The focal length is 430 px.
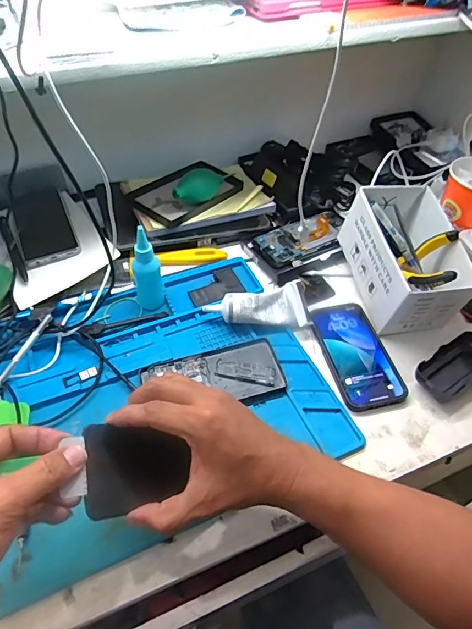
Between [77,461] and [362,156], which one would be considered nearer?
[77,461]

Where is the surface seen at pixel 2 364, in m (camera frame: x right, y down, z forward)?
(-0.275, 0.059, 0.506)

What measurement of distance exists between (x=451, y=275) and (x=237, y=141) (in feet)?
1.487

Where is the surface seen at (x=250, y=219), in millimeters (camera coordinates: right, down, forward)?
(23, -152, 688)

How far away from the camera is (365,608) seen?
1.780 ft

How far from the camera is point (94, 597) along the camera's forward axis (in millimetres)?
371

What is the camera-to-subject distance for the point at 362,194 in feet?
1.880

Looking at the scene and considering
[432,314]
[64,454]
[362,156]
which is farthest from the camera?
[362,156]

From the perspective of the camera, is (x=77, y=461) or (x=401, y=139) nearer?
(x=77, y=461)

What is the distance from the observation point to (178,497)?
0.339 m

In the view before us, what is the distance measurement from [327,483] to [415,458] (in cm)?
16.1

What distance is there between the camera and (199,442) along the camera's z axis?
33.8cm

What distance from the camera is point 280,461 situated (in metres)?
0.354

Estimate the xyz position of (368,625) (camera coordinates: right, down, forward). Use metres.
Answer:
(0.161, 0.379, 0.523)

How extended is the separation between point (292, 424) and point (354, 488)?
5.10 inches

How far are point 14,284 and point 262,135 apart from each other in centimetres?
48.5

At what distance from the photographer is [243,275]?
2.063ft

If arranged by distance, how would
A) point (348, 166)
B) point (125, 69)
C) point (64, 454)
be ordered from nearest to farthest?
1. point (64, 454)
2. point (125, 69)
3. point (348, 166)

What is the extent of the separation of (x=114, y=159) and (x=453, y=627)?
2.468 ft

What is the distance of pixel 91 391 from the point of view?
0.497 meters

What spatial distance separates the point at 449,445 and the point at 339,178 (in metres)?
0.428

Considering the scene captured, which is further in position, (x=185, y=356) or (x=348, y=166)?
(x=348, y=166)

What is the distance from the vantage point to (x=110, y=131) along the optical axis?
2.336ft
